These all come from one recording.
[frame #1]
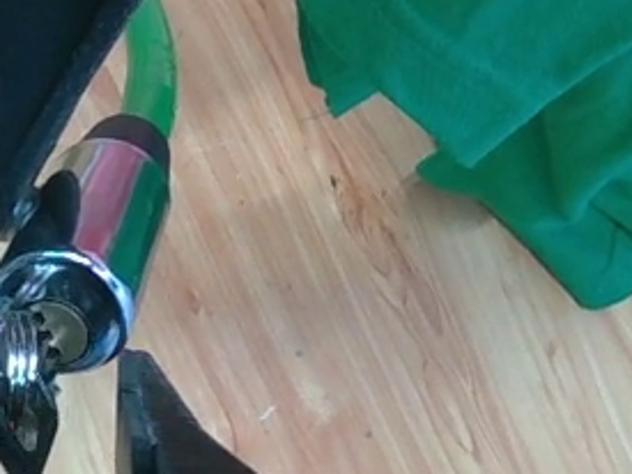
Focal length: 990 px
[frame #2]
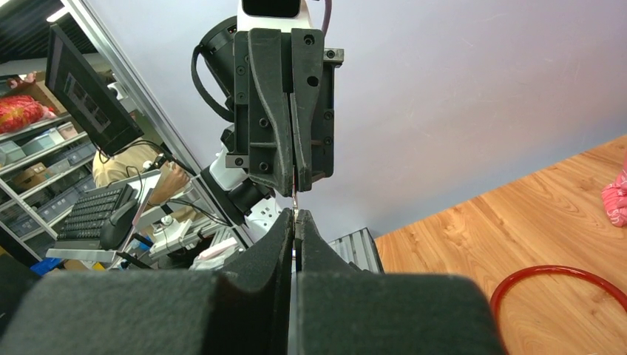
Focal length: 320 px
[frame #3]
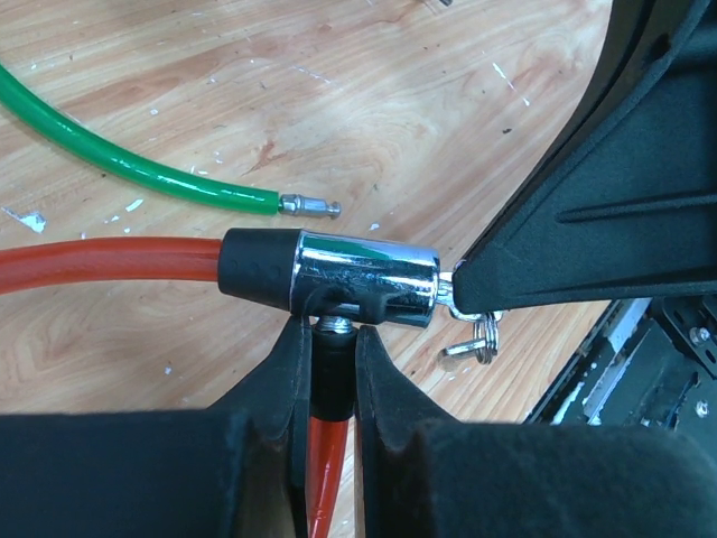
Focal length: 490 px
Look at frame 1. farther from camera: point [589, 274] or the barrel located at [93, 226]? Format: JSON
{"value": "point [589, 274]"}

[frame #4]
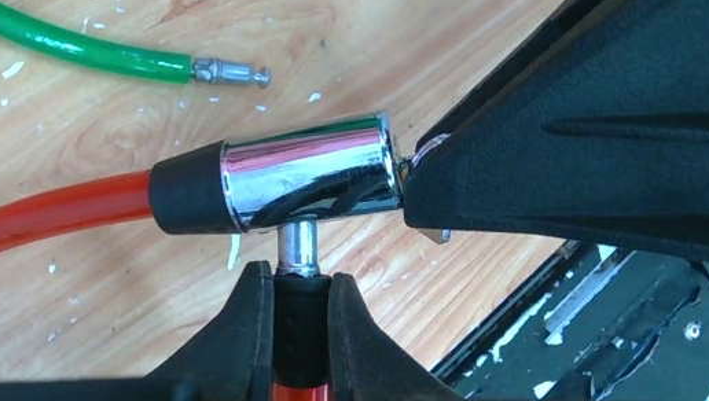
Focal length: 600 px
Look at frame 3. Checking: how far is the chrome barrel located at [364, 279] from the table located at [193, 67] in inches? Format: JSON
{"value_in": 7.7}

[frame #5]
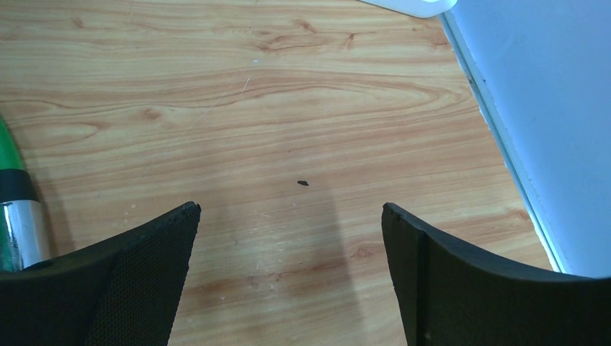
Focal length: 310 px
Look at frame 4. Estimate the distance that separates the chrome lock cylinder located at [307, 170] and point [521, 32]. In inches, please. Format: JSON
{"value_in": 9.1}

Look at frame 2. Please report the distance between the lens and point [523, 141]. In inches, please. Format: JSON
{"value_in": 28.7}

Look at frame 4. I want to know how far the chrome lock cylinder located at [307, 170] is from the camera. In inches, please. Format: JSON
{"value_in": 5.2}

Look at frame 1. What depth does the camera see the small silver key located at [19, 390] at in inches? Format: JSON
{"value_in": 4.9}

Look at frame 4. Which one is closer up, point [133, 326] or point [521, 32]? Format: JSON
{"value": "point [133, 326]"}

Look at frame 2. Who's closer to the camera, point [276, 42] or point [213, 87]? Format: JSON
{"value": "point [276, 42]"}

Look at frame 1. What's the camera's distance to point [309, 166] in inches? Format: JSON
{"value_in": 16.6}

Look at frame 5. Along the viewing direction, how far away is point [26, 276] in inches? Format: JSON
{"value_in": 2.4}

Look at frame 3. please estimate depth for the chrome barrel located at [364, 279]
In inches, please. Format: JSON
{"value_in": 5.0}

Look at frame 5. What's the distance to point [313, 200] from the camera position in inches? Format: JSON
{"value_in": 7.9}

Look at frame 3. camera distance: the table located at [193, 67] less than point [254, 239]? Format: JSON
{"value": false}

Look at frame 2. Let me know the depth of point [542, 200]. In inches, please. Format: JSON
{"value_in": 25.2}

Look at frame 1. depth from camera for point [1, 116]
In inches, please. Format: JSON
{"value_in": 5.2}

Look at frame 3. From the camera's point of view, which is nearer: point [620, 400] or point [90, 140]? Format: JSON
{"value": "point [90, 140]"}

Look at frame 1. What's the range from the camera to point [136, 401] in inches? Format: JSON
{"value_in": 4.6}

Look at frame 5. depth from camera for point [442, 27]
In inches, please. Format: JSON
{"value_in": 11.5}

